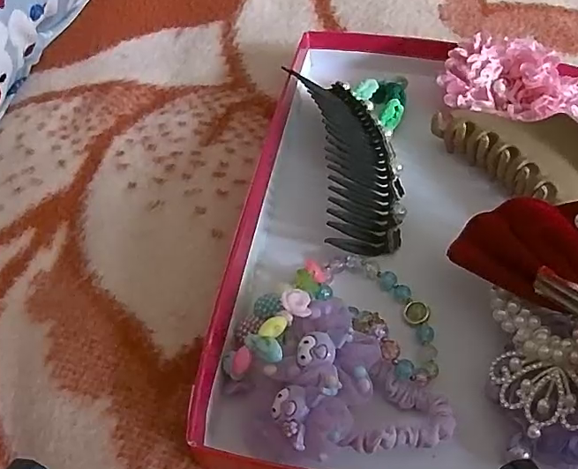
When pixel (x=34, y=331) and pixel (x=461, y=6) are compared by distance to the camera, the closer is pixel (x=34, y=331).
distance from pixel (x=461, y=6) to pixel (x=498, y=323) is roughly 0.300 m
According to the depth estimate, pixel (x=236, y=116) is 0.337 m from the camera.
